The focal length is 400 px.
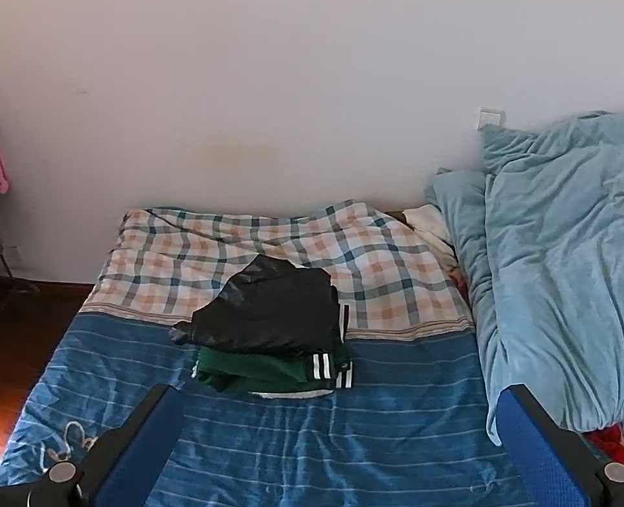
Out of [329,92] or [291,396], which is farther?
[329,92]

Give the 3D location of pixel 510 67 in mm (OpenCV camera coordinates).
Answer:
(615, -606, 1056)

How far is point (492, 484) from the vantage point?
665 mm

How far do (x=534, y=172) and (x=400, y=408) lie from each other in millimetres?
835

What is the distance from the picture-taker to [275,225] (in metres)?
1.415

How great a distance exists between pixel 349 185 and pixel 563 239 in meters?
0.737

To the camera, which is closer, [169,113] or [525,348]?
[525,348]

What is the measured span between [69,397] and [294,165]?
1011 millimetres

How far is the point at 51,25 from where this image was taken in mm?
1055

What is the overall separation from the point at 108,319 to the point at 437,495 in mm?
988

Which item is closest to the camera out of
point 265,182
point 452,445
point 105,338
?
point 452,445

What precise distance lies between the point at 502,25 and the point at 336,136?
661 millimetres

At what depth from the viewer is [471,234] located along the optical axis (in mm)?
1145

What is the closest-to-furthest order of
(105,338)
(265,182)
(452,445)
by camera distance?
(452,445)
(105,338)
(265,182)

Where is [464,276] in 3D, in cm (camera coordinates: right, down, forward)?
(45.9, 6.7, 114.4)

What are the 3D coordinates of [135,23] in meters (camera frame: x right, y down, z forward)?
(-0.595, -0.768, 1.069)

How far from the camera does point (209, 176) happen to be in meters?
1.406

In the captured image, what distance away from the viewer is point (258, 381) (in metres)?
0.827

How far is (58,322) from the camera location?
1.687 m

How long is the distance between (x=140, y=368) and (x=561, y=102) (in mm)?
1525

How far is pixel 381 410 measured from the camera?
0.829 metres

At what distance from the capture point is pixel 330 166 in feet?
4.423
